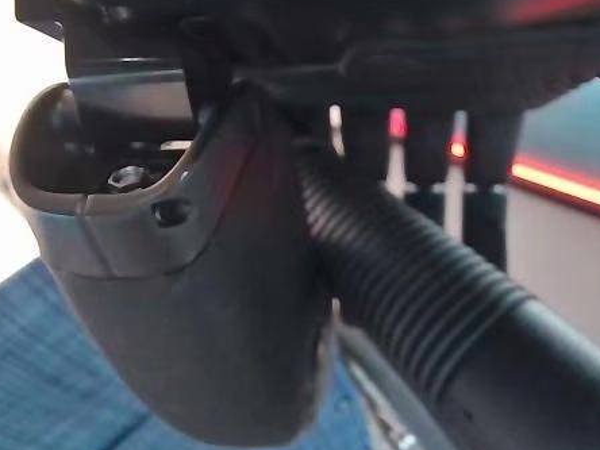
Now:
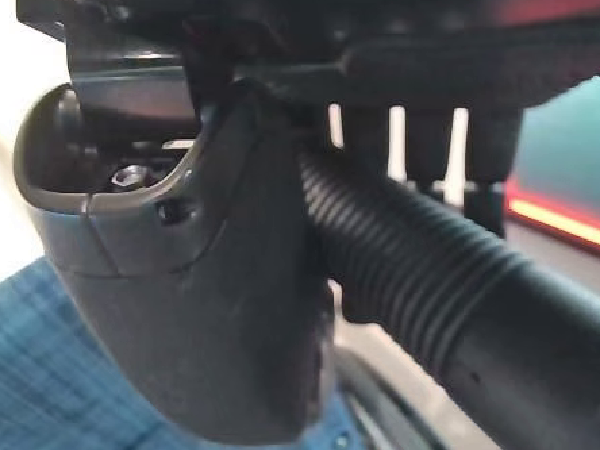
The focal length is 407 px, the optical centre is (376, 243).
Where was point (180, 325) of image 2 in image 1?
on the gripper
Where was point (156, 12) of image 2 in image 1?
on the gripper
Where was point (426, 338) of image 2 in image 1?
on the gripper
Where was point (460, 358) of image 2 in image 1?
on the gripper
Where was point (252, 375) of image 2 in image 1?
on the gripper
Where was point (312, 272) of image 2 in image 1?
on the gripper
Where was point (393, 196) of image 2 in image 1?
on the gripper
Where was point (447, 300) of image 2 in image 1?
moved
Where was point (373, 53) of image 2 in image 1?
on the gripper
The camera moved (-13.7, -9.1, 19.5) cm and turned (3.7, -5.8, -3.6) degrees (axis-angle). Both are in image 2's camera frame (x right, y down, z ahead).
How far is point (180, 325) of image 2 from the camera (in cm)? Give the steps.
Same point in image 1: it moves with the camera, so can't triangulate
Estimated depth: about 6.8 cm
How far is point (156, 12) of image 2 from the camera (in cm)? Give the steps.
Same point in image 1: it moves with the camera, so can't triangulate
Estimated depth: about 5.7 cm
